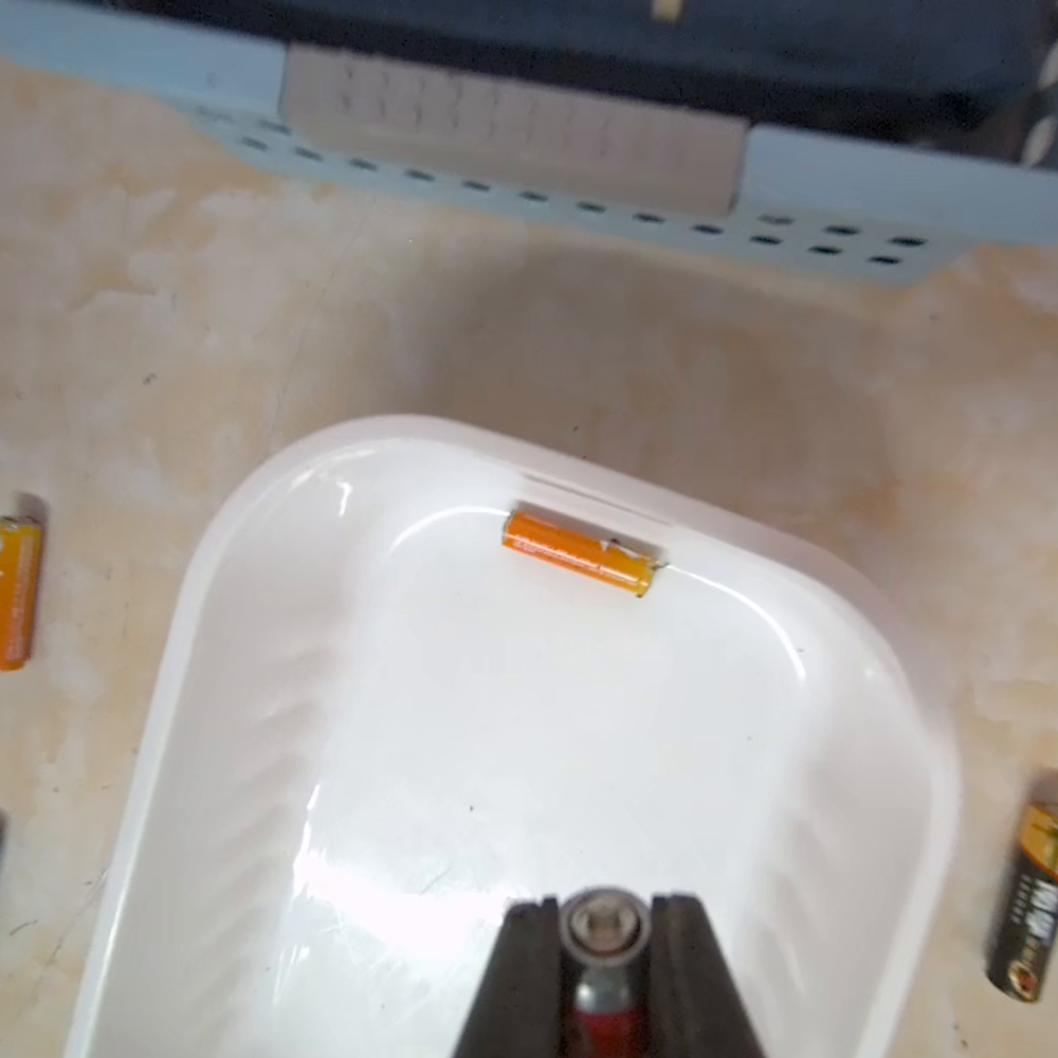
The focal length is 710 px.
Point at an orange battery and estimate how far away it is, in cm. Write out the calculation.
Location: (15, 569)
Endpoints: (5, 670), (21, 517)
Size in pixels = sqrt((21 - 5)^2 + (670 - 517)^2) = 154 px
Actual size: about 4.3 cm
Distance = focal length * actual size / size in pixels = 710 * 4.3 / 154 = 19.8 cm
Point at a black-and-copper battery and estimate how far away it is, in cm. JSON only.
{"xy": [1052, 830], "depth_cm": 19.3}
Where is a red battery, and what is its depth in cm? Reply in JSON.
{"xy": [607, 922], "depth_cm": 8.3}
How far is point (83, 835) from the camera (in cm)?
22.5
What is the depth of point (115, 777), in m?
0.224
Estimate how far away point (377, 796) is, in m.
0.215
